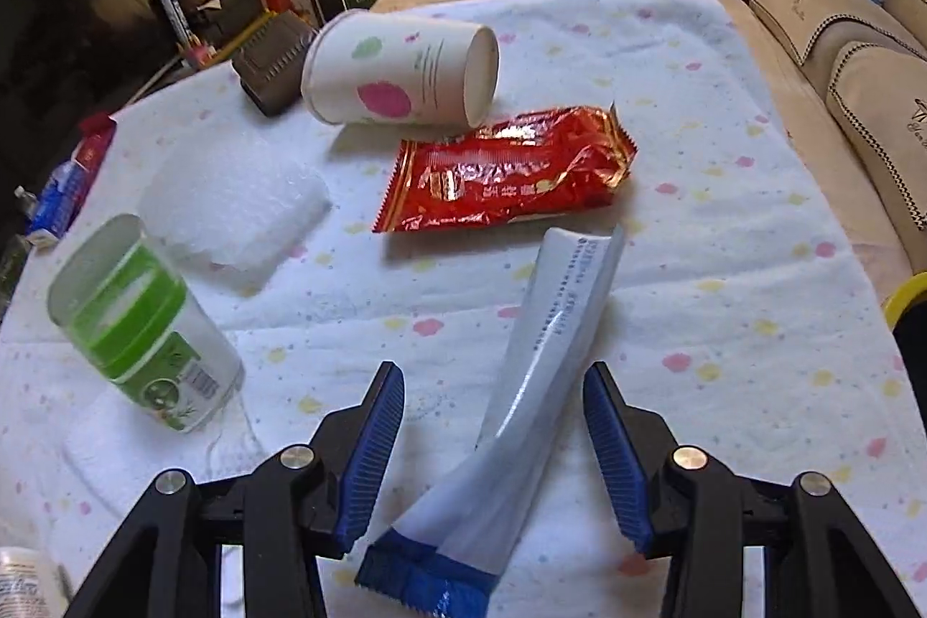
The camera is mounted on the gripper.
the red wrapper at (550, 162) overall length: 10.7 cm
depth to the red wrapper at (550, 162): 17.5 cm
